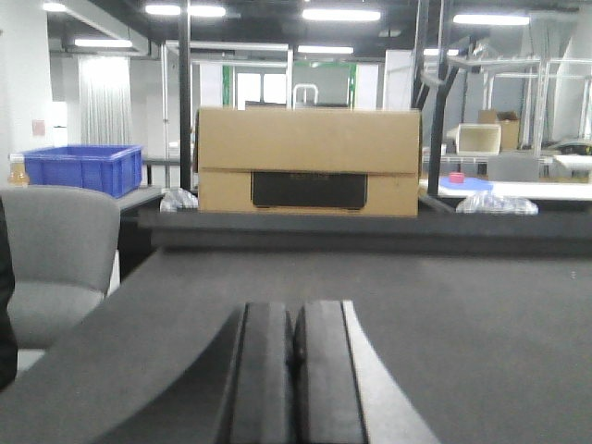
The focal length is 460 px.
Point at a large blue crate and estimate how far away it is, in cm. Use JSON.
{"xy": [107, 168], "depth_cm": 133.6}
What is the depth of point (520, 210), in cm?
143.4
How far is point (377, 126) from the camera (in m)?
0.902
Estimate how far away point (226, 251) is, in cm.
91.0
